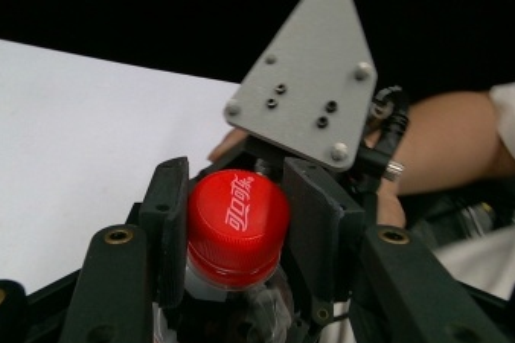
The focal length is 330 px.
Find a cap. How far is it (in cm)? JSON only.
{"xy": [236, 218], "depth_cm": 9.5}
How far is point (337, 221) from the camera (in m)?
0.078
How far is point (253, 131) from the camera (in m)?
0.131
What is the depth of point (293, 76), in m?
0.132
